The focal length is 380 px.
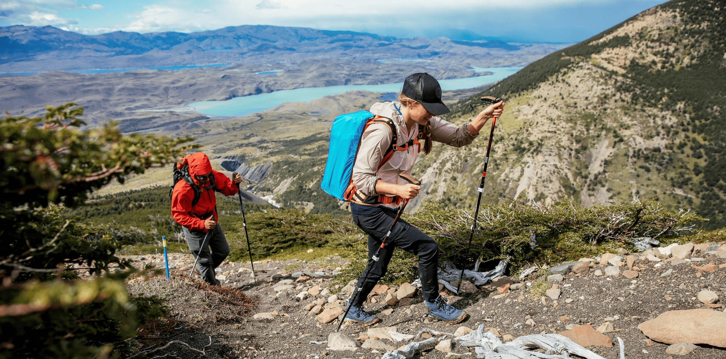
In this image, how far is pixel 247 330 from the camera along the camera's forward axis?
17.2 feet

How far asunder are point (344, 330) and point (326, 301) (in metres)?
1.18

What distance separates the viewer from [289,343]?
15.9 feet

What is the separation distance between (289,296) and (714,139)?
346ft

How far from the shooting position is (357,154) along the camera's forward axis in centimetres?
411

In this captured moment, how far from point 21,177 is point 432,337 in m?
4.01

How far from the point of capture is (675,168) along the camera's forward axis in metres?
77.6

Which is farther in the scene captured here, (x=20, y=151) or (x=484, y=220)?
(x=484, y=220)

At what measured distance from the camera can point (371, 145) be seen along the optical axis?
3973 mm

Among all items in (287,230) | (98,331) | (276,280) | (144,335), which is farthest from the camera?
(287,230)

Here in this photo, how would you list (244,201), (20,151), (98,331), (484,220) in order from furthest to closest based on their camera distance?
(244,201), (484,220), (98,331), (20,151)

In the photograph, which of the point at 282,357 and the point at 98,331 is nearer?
the point at 98,331

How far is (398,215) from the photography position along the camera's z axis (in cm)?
438

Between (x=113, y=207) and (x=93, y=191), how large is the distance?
113 ft

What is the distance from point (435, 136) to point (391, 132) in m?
1.23

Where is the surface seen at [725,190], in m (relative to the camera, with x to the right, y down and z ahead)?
(68.39, 2.02, 71.62)

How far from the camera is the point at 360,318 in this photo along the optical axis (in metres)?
5.18

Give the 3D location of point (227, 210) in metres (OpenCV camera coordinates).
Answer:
(-11.26, 2.59, 31.55)

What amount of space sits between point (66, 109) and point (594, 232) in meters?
7.28

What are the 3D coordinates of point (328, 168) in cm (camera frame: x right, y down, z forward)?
(-41, -13, 450)

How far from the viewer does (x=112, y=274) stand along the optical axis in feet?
6.31

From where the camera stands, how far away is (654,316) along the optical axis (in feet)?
13.1
